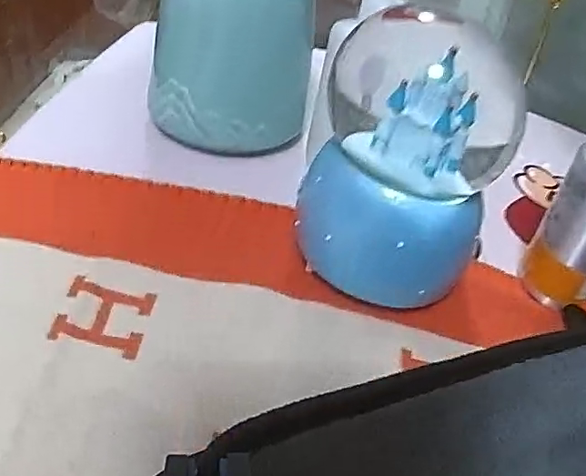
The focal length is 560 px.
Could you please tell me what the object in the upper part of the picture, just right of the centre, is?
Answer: A blue snow globe
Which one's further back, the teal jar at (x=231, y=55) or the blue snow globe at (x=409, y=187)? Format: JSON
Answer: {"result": "teal jar"}
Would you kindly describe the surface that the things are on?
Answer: They are on a pale, whitish surface partly covered by a cream and orange cloth with an H pattern.
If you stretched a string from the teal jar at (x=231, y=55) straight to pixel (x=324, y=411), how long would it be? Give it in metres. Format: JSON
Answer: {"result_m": 0.262}
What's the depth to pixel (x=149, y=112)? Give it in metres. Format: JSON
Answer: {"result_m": 0.411}
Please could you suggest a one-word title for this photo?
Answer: Keepsake
